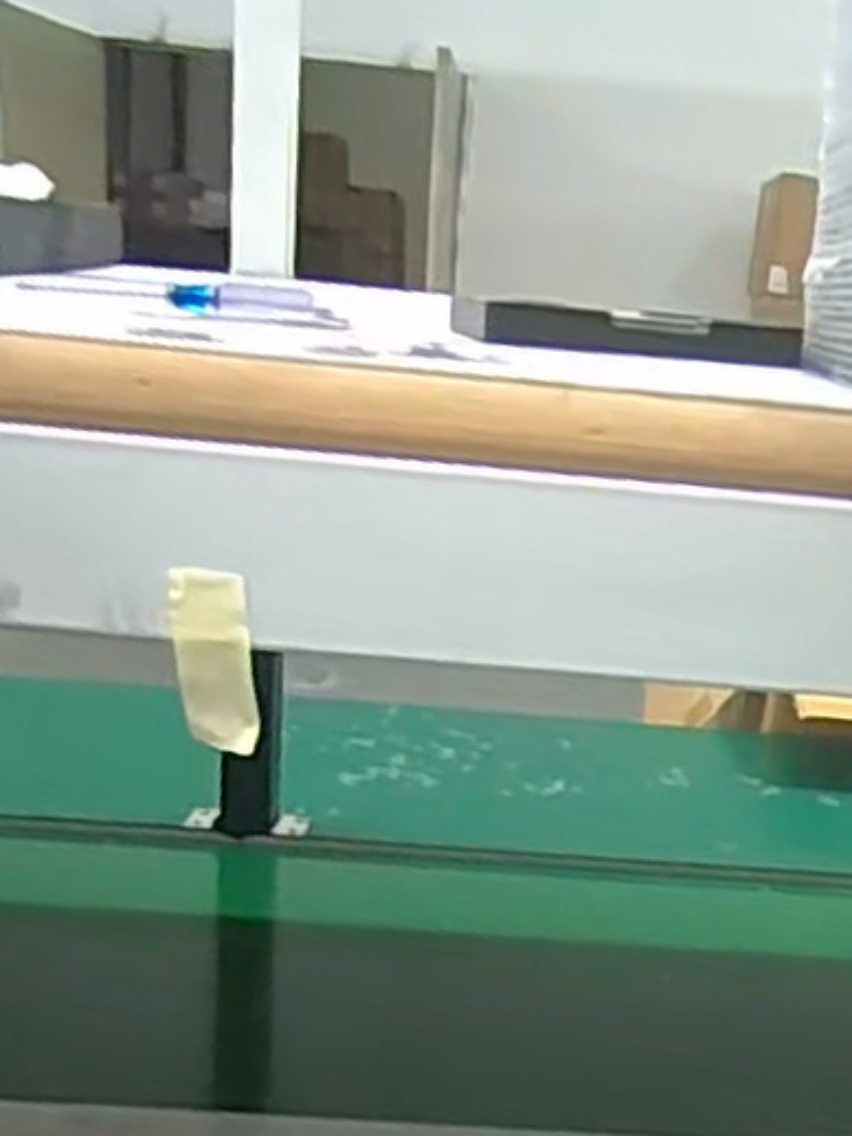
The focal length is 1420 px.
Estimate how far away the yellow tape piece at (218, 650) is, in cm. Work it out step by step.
Edge pixels: (203, 569), (222, 753)
Real span ≈ 3.7 cm
Apparent span = √((222 - 203)² + (753 - 569)²) = 185 px
Distance from the camera = focal length · real span / apparent span = 1420 · 3.7 / 185 = 28.4 cm
